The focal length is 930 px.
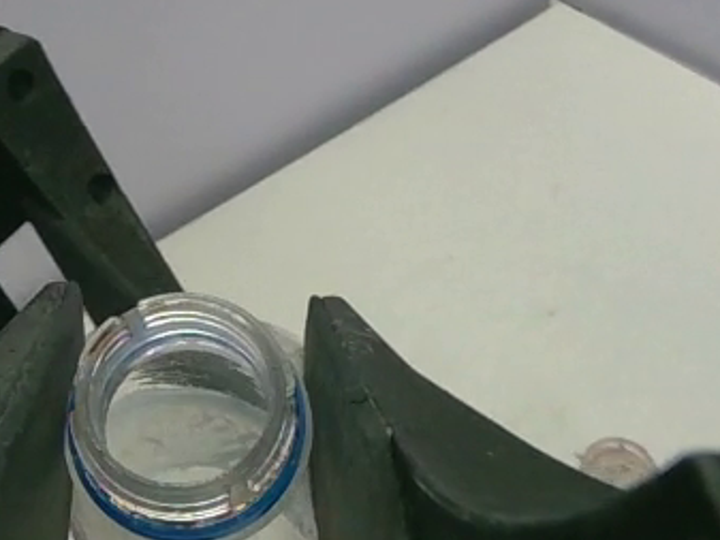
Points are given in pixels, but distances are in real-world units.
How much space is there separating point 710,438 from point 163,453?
597 mm

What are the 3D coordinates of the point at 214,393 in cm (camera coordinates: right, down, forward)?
(-2.1, 1.8, 13.4)

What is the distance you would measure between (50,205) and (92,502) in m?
0.10

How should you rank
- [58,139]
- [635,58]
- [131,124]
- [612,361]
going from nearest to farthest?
[58,139], [612,361], [131,124], [635,58]

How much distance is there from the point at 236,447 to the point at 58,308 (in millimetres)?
32

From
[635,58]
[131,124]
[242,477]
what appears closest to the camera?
[242,477]

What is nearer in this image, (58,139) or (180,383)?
(180,383)

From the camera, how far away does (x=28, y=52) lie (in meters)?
0.21

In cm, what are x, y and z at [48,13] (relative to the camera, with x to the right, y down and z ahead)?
(-23.6, -19.4, 66.7)

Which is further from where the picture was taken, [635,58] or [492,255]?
[635,58]

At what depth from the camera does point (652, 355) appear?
711mm

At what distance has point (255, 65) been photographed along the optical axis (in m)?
0.82

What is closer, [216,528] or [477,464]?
[477,464]

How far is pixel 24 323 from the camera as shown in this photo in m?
0.12

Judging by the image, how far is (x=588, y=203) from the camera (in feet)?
2.66

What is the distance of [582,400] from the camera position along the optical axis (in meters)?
0.69

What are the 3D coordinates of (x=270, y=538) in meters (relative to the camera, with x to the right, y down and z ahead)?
(-0.014, 0.039, 0.139)

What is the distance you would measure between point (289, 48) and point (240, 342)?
728mm

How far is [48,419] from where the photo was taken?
0.10 meters

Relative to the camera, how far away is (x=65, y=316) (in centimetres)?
12.6

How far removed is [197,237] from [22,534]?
2.539 ft

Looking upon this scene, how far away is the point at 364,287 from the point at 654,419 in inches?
9.46

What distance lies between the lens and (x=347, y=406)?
0.330ft
